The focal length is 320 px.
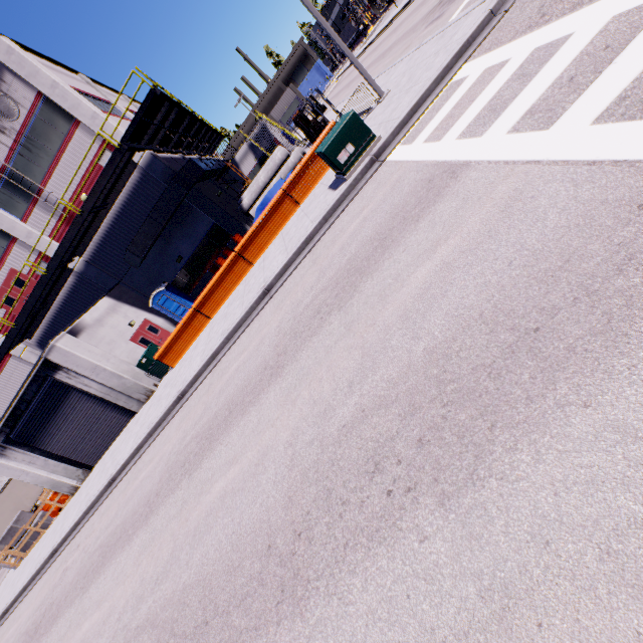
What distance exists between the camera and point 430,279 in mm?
4281

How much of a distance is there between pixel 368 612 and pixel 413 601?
448mm

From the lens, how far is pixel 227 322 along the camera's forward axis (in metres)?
11.8

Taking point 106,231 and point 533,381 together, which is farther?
point 106,231

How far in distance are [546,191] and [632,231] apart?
1.20 metres

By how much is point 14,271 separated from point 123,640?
916 inches

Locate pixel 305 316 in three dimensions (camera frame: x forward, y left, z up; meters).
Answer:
(6.95, 0.34, 0.10)

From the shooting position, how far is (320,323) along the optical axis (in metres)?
6.19

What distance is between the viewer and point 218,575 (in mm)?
4297

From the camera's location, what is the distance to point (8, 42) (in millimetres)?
15539

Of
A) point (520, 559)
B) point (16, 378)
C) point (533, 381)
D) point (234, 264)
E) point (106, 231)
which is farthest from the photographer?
point (16, 378)

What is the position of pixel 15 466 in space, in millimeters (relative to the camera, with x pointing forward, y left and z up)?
(16766, 15954, -7571)

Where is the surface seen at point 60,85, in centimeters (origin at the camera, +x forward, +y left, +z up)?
(1652, 1339, 1210)

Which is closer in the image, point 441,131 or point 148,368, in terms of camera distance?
point 441,131

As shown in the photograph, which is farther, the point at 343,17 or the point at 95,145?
the point at 343,17

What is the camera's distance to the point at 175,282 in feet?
72.9

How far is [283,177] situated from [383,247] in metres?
19.9

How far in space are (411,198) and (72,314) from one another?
24484 mm

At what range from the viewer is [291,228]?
480 inches

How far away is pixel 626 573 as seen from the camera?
1655 millimetres

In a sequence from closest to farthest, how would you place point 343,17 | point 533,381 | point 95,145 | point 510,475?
point 510,475 → point 533,381 → point 95,145 → point 343,17

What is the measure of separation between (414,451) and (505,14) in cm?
1046

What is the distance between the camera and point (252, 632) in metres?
3.32
